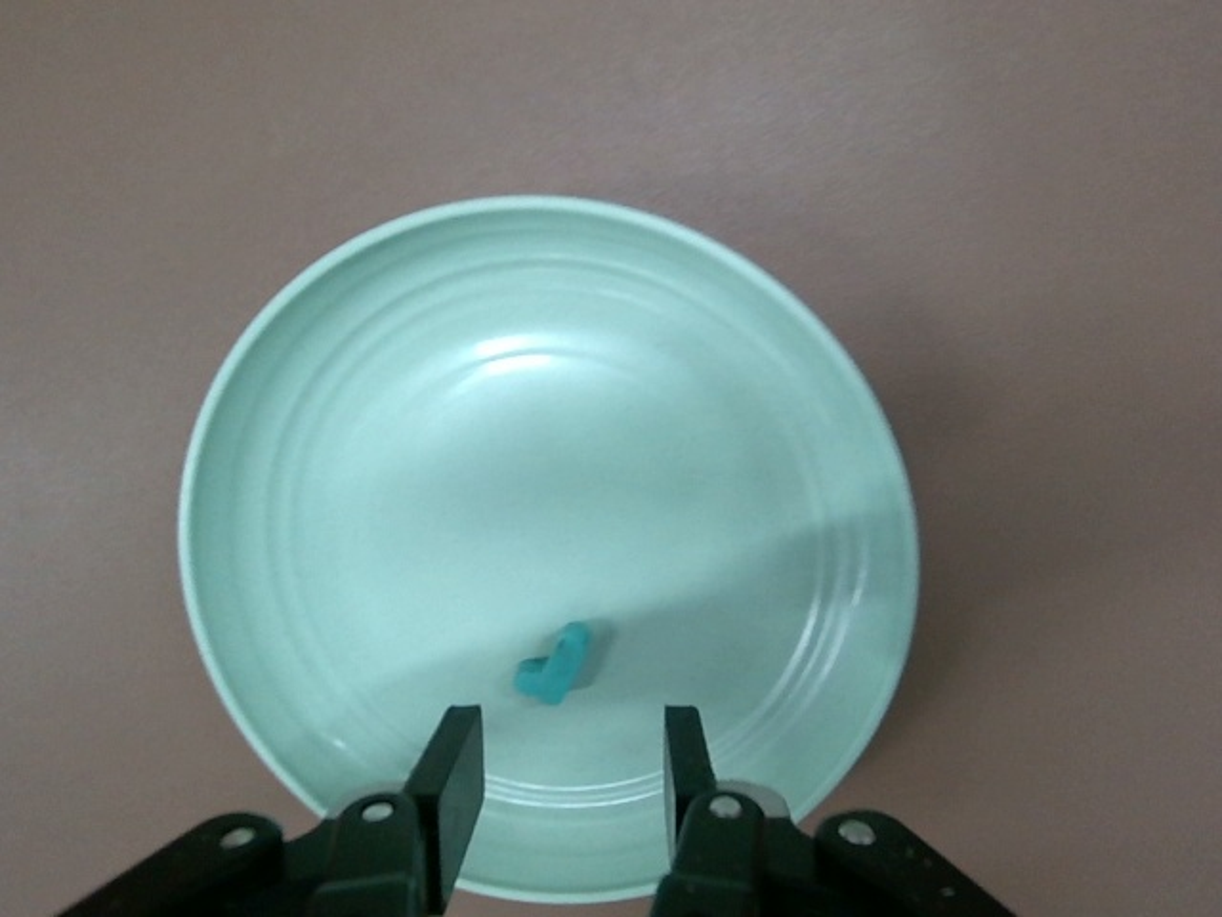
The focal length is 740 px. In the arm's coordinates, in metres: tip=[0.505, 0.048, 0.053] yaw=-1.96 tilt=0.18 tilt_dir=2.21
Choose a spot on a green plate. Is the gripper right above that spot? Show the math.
Green plate: at (537, 440)
Where the gripper would land: (599, 632)
Gap right in the picture ≈ -0.016 m
Gap up in the picture ≈ 0.057 m
Picture right, in the arm's axes = (cos(yaw), sin(yaw)) = (cos(-1.96), sin(-1.96)) = (-0.379, -0.925)
Picture up, in the arm's axes = (-sin(yaw), cos(yaw)) = (0.925, -0.379)
Move = gap right * picture right + gap up * picture up = -0.016 * (-0.379, -0.925) + 0.057 * (0.925, -0.379) = (0.059, -0.007) m
Goal = tip + move = (0.505, 0.048) + (0.059, -0.007) = (0.564, 0.041) m
Length of the move = sqrt(0.059^2 + (-0.007)^2) = 0.059 m
Lined up (within 0.02 m)? 0.059 >= 0.02, so no
